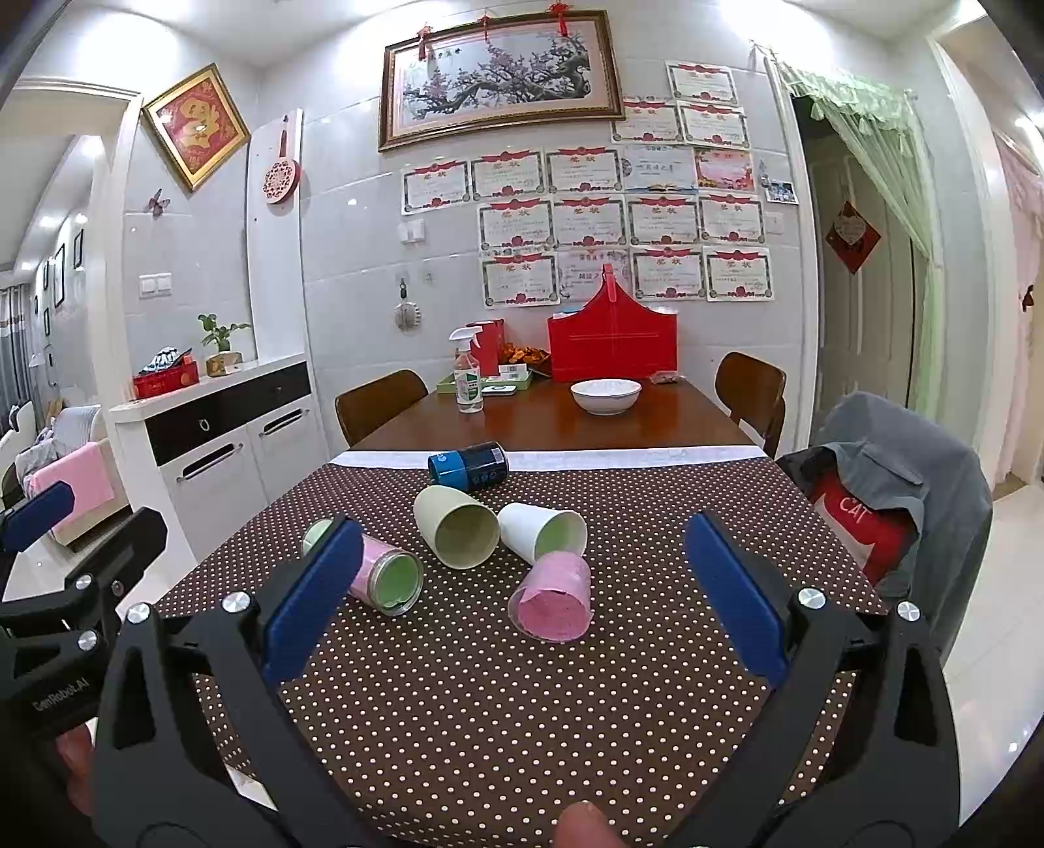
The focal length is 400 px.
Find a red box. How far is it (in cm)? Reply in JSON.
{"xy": [612, 346], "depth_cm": 125.9}
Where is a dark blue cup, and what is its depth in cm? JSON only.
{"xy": [470, 465], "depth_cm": 59.0}
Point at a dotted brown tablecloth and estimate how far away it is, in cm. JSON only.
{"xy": [457, 705], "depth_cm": 24.7}
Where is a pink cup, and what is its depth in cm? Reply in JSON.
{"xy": [552, 597], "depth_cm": 30.5}
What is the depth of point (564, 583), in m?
0.314
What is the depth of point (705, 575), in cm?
9.6
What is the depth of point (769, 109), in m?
1.086
